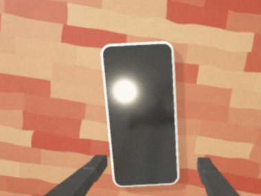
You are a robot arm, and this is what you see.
the point at 7,138 range from camera: 22.7 cm
the point at 141,74 / the phone located at 141,113 distance: 3.7 cm
the point at 125,15 / the point at 20,124 distance: 15.0 cm
sensor-to-point at 141,74 distance: 19.3 cm
viewer distance to the phone located at 141,113: 19.5 cm
